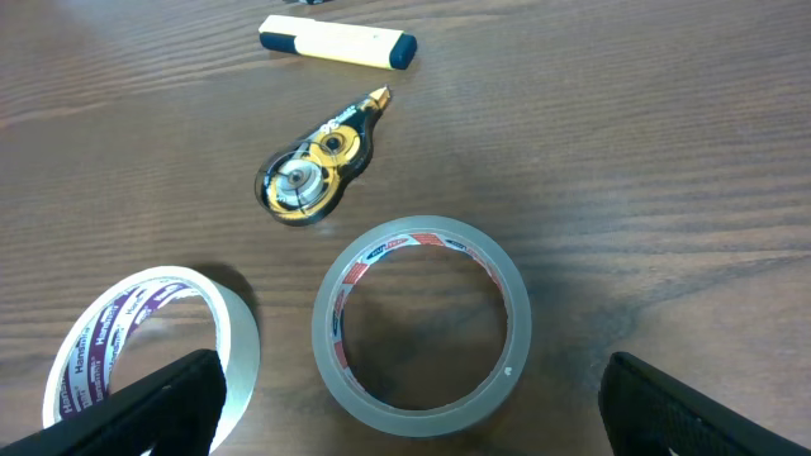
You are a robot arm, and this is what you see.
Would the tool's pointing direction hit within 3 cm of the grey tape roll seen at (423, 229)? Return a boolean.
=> true
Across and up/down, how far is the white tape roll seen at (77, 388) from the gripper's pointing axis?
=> To line the gripper up with the white tape roll seen at (77, 388) in its own frame, it should move 6 in to the left and 3 in down.
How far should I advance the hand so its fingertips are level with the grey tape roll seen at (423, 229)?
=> It's 4 in.
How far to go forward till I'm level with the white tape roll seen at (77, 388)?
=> The white tape roll seen at (77, 388): 3 in.
